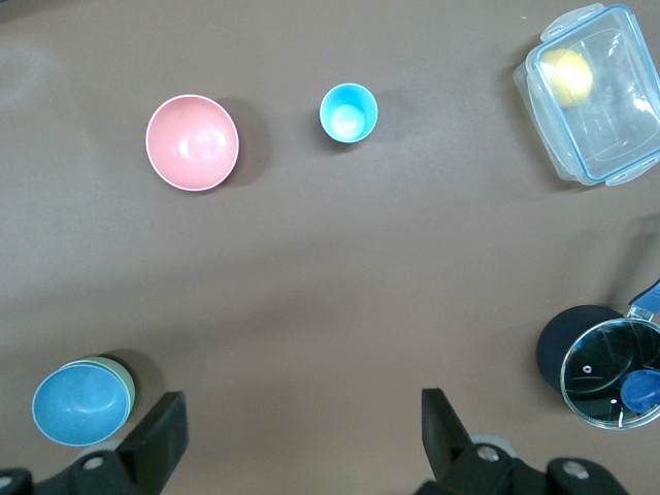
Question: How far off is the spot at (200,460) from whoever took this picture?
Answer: 706 mm.

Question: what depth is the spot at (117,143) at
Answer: 627 mm.

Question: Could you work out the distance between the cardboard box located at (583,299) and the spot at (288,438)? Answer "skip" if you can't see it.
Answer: skip

